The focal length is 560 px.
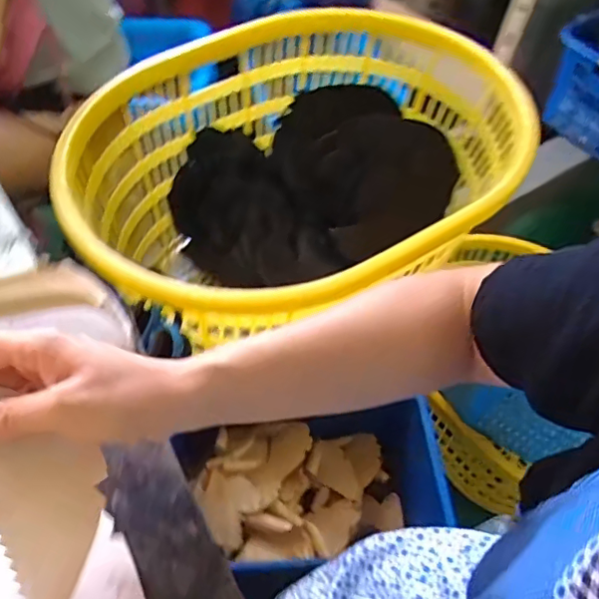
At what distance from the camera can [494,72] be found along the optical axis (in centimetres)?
80.2

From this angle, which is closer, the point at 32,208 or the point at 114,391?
the point at 114,391

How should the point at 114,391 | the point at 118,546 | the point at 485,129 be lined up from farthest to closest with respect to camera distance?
the point at 485,129 → the point at 118,546 → the point at 114,391

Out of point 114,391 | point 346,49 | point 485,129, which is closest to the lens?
point 114,391

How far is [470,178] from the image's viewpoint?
2.938 ft

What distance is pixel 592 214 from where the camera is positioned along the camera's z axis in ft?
5.153

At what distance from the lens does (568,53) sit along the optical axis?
4.576ft

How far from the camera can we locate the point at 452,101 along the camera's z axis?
0.934 meters

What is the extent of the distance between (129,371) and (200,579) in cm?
16.0

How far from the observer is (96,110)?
70.8cm

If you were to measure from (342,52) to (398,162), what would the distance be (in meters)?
0.190

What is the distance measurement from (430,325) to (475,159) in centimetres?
57.0

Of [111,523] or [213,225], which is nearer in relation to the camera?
[111,523]

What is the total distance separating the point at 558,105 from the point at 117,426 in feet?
4.924

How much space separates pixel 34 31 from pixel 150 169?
26.0cm

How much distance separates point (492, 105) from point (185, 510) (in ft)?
2.250

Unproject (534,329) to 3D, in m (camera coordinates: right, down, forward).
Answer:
(0.126, 0.017, 0.317)

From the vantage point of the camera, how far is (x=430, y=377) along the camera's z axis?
394 mm

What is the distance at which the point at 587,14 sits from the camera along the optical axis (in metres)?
1.387

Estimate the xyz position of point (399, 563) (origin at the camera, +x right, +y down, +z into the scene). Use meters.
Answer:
(0.090, 0.240, 0.494)

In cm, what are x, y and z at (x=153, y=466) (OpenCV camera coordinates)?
(-11.1, 12.7, 40.5)

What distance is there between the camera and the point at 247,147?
3.104 feet
